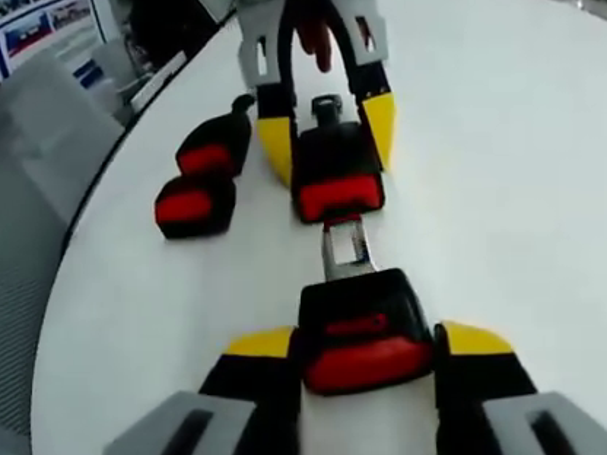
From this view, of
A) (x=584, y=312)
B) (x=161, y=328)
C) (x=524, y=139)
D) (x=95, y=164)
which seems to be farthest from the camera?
(x=95, y=164)

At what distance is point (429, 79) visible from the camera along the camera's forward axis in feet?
0.899

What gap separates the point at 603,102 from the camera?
0.188m

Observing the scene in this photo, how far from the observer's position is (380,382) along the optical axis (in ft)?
0.332

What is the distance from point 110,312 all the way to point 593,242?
30.1 cm

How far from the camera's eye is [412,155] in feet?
0.658

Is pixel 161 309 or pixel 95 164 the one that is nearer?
pixel 161 309

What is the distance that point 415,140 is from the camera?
21.1cm

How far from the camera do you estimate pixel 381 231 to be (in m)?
0.166

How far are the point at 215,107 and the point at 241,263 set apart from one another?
241mm

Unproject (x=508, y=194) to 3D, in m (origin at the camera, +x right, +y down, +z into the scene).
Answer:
(0.123, -0.018, 0.157)

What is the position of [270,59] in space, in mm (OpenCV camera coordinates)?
(-23, -101, 167)

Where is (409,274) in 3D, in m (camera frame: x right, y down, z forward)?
(0.051, 0.024, 0.144)

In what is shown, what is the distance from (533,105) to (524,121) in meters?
0.038

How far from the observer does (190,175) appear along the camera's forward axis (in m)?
0.197

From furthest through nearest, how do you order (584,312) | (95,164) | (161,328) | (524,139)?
1. (95,164)
2. (524,139)
3. (161,328)
4. (584,312)

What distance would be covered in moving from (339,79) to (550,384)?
33.3cm

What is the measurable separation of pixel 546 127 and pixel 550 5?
2.940 feet

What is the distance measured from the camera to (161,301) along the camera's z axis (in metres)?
0.171

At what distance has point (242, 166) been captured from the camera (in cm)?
23.1

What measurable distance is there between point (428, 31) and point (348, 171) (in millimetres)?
409

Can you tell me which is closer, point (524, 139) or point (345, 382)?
point (345, 382)

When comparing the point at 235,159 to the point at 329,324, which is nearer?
the point at 329,324
